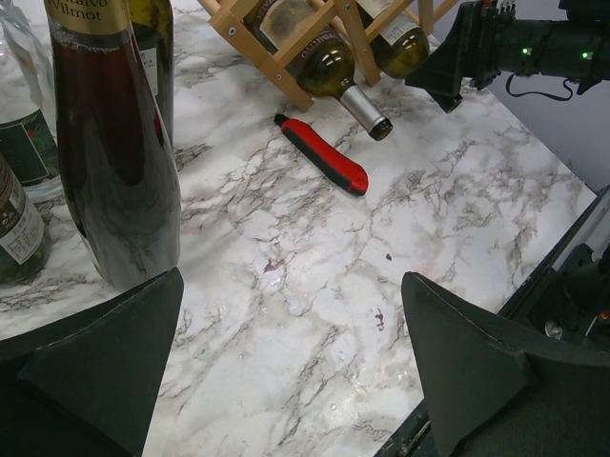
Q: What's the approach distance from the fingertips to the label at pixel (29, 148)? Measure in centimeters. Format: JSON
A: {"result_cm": 16.8}
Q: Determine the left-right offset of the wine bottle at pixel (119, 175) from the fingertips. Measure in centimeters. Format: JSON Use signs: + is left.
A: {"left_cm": 10.1}
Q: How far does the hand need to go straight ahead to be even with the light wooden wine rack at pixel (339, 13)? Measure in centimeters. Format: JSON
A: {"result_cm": 36.9}
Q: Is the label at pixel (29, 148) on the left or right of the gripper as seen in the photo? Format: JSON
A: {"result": "left"}
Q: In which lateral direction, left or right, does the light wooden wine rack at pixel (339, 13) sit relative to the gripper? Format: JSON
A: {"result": "right"}
